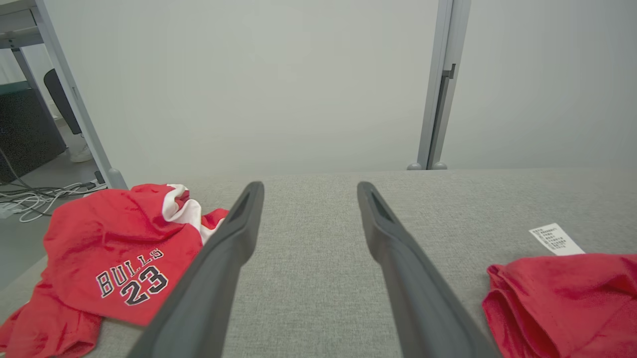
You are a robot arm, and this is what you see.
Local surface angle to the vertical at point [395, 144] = 3°
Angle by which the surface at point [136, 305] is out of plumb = 75°
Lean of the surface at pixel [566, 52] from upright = 2°
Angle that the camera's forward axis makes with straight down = 63°
